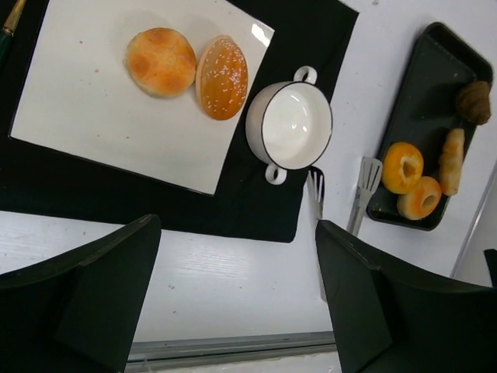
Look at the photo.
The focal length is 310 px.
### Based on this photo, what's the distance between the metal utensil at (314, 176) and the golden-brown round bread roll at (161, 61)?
0.280 m.

